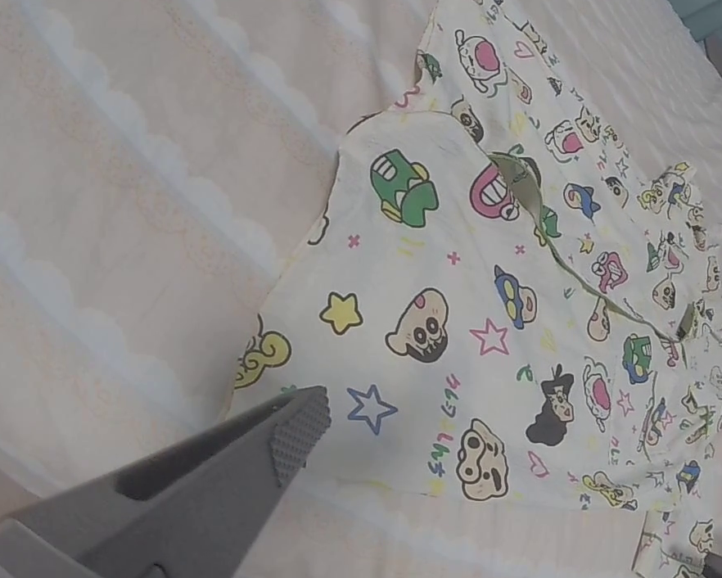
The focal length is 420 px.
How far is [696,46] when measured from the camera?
2.744ft

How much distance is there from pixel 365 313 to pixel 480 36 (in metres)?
0.249

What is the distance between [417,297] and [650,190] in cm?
39.2

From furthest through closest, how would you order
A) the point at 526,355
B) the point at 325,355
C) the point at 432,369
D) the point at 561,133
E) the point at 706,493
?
1. the point at 706,493
2. the point at 561,133
3. the point at 526,355
4. the point at 432,369
5. the point at 325,355

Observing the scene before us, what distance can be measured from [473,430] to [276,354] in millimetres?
124

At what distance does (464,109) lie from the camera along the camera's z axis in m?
0.295

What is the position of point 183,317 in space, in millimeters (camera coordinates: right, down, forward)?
(-79, 14, 199)

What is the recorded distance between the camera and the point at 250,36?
0.742 feet

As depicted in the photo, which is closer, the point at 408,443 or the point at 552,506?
the point at 408,443

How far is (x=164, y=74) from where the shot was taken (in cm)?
20.3

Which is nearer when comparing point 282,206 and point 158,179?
point 158,179

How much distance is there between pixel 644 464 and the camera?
33.5 cm

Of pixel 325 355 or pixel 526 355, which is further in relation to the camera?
pixel 526 355

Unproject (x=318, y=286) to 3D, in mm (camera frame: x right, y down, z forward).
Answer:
(-21, -1, 227)

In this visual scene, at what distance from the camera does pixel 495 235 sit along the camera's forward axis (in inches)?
11.09

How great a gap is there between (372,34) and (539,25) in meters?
0.250

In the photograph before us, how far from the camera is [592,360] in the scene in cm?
32.5

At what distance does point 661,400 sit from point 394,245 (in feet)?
1.112

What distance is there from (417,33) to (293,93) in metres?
0.125

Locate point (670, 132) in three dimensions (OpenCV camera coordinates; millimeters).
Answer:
(503, -250, 540)

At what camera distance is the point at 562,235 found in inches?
12.80

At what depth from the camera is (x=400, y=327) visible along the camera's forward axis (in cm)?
24.3

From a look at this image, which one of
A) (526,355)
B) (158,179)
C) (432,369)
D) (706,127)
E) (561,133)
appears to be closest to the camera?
(158,179)
